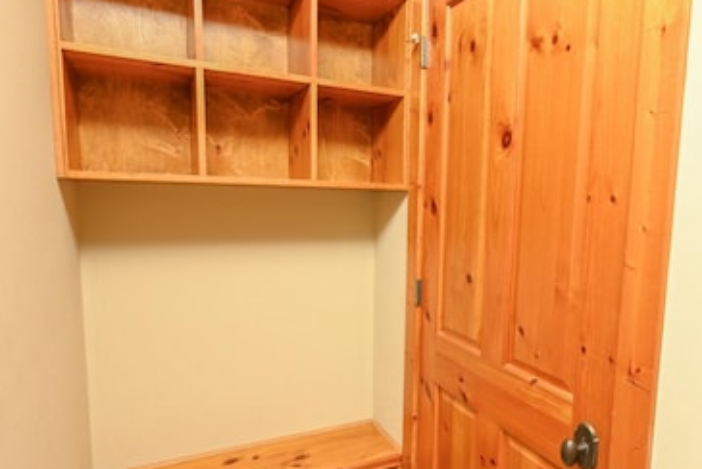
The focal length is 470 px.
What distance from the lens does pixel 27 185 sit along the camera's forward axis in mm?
1062

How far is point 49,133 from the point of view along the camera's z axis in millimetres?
1269

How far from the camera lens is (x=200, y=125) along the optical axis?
4.57 feet

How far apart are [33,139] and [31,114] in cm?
5

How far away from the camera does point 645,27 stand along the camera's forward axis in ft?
2.59

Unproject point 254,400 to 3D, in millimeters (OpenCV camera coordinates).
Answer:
(-358, 656, 1844)

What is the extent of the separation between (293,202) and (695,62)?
1.37m

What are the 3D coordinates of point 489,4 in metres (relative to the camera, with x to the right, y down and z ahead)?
(0.38, -0.61, 1.26)

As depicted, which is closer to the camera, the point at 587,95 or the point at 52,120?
the point at 587,95

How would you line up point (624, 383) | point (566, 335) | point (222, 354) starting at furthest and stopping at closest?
point (222, 354) > point (566, 335) > point (624, 383)

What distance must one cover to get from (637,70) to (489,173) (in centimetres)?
49

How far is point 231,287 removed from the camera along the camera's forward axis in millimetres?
1795

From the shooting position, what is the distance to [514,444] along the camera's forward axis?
1.16m

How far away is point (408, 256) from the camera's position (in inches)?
64.9

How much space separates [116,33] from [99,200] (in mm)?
523

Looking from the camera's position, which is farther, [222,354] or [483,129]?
[222,354]

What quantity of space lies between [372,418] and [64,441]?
114 cm

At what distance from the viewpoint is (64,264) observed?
4.48ft

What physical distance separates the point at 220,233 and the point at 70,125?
55cm

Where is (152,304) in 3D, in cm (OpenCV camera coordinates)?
(-67, 25, 171)

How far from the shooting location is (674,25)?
2.43 feet

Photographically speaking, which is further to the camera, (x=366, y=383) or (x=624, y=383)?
(x=366, y=383)

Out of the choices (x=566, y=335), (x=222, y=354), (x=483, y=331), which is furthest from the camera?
(x=222, y=354)
